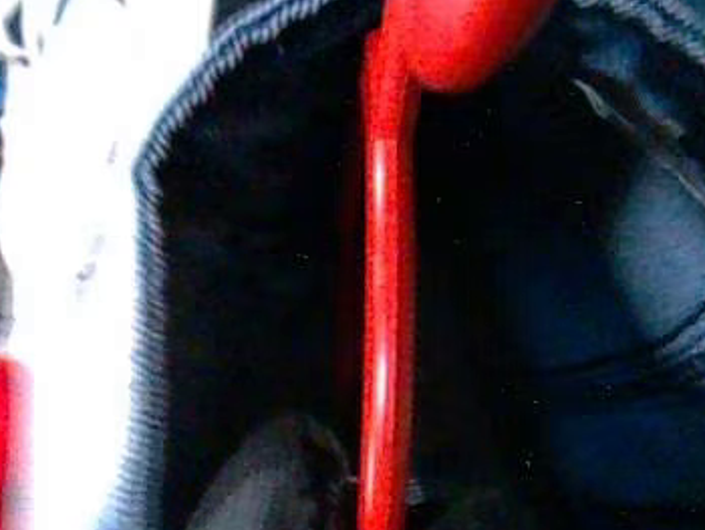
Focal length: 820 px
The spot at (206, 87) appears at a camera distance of 8.7 centimetres.
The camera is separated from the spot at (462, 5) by 5.7 centimetres.
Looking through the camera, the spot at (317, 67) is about 8.9 centimetres away.
